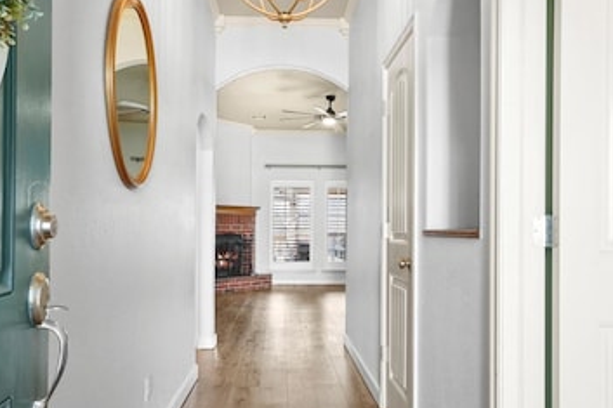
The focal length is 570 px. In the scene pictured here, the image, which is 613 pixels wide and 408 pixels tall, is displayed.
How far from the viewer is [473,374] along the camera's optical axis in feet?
6.26

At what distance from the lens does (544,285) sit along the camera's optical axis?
1.69 m

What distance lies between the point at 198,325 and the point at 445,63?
334 cm

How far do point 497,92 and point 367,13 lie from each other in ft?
9.20

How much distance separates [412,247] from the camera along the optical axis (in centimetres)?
280

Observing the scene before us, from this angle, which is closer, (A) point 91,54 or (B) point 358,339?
(A) point 91,54

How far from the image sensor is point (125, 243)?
2.25m

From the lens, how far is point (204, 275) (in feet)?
16.5

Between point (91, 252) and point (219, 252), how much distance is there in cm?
803

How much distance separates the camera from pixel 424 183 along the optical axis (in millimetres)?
2703

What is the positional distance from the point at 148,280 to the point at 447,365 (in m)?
1.39

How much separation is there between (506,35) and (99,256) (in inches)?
58.0

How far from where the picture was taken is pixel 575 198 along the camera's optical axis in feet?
5.44

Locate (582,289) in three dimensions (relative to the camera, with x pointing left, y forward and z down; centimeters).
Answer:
(-80, 165, 25)

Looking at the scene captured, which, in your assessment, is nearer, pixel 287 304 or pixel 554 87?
pixel 554 87

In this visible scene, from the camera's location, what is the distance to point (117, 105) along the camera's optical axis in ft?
7.05

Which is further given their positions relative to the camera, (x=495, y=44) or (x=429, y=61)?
(x=429, y=61)

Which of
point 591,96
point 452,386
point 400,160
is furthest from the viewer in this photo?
point 400,160

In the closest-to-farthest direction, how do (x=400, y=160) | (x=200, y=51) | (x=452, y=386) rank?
(x=452, y=386), (x=400, y=160), (x=200, y=51)

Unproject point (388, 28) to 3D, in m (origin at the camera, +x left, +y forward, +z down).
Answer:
(-0.50, 3.50, -1.07)

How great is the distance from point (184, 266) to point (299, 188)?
743cm

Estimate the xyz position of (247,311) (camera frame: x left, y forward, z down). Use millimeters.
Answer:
(773, 7407, 1415)

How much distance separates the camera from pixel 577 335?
1.65 metres
